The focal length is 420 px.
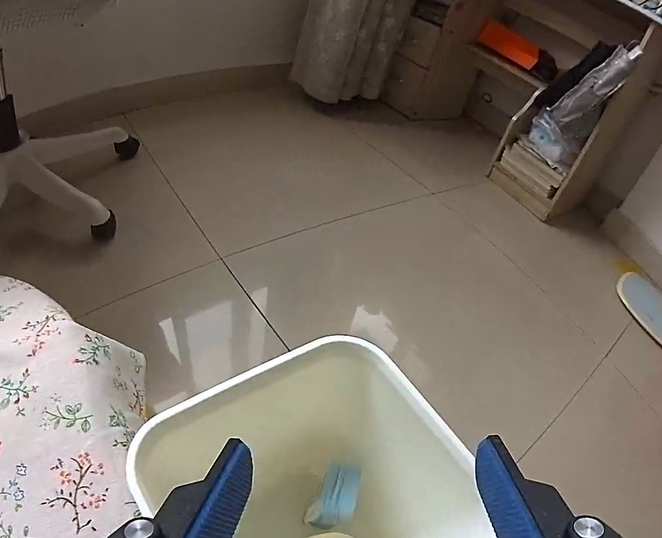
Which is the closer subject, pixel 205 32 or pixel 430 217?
pixel 430 217

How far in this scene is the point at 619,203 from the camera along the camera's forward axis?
1.140m

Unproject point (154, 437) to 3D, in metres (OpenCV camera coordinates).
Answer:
(-0.126, 0.112, 0.257)

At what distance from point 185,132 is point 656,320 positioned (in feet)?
4.600

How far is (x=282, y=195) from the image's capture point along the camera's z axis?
939mm

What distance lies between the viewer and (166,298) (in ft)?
2.204

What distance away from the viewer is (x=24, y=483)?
205 mm

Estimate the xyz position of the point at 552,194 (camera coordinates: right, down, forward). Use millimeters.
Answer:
(623, -236, 1079)

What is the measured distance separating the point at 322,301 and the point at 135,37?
0.991 meters

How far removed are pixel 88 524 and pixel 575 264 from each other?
3.822ft

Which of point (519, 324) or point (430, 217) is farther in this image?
point (430, 217)

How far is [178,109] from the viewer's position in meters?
1.177

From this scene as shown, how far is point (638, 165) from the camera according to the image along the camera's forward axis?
1.078m

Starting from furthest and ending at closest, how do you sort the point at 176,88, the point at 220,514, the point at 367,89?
the point at 367,89, the point at 176,88, the point at 220,514

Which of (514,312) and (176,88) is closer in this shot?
(514,312)

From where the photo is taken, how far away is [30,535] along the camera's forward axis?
0.181m

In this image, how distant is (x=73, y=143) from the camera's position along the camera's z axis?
792mm

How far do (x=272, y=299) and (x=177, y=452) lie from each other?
1.477 feet

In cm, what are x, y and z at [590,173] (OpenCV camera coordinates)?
(78.0, -32.5, 109.3)

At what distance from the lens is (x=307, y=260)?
2.623ft

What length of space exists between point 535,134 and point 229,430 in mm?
1158

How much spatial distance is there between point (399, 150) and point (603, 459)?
98.0 cm

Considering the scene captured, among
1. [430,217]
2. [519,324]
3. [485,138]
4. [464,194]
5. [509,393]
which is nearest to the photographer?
[509,393]
